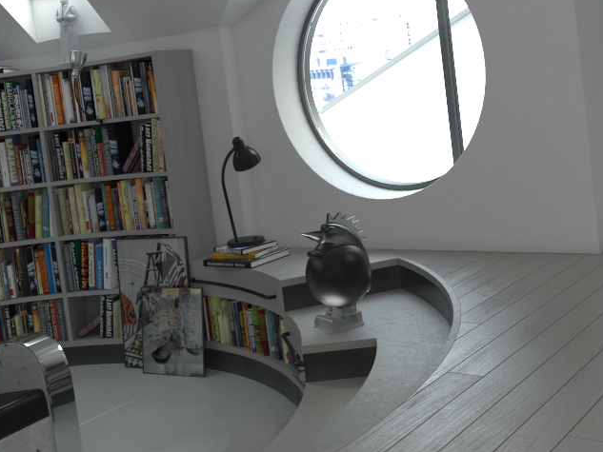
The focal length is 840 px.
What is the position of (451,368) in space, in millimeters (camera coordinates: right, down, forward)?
(501, 476, 2894)

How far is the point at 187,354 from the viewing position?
5.39 m

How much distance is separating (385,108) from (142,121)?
19.7 metres

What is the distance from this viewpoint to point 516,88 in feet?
14.3

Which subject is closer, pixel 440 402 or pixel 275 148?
pixel 440 402

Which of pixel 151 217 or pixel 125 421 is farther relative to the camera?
pixel 151 217

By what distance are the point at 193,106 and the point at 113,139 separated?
0.58 meters

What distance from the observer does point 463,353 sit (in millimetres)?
3030

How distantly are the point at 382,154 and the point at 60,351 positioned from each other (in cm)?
2153

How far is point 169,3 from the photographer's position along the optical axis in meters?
5.21

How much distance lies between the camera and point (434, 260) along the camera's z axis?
4.59 metres

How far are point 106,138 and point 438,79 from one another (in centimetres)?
1990

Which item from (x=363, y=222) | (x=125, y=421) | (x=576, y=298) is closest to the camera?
(x=576, y=298)

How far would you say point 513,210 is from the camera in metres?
4.51

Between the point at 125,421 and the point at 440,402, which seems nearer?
the point at 440,402

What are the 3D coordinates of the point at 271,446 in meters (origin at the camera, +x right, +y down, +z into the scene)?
(-0.11, 0.84, 3.31)

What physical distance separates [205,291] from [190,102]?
1.24 meters

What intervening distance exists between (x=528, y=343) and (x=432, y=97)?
871 inches

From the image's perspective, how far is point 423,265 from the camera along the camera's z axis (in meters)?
4.51

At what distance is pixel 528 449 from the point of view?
2231mm

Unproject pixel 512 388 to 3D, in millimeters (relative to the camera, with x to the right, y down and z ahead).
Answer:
(648, 496, 2652)

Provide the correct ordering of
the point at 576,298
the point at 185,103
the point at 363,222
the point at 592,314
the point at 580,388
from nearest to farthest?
the point at 580,388, the point at 592,314, the point at 576,298, the point at 363,222, the point at 185,103

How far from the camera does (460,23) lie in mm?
40296
